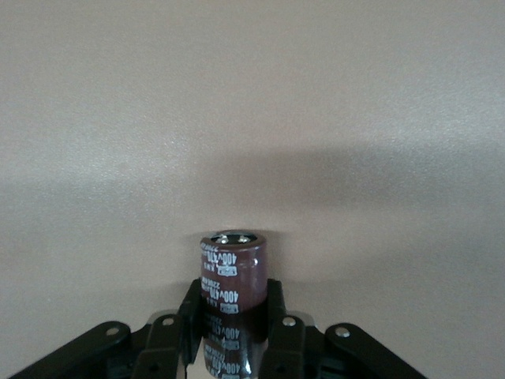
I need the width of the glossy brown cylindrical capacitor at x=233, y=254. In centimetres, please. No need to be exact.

The glossy brown cylindrical capacitor at x=233, y=254: about 3 centimetres.

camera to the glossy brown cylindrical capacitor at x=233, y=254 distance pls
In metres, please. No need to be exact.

0.13 metres.

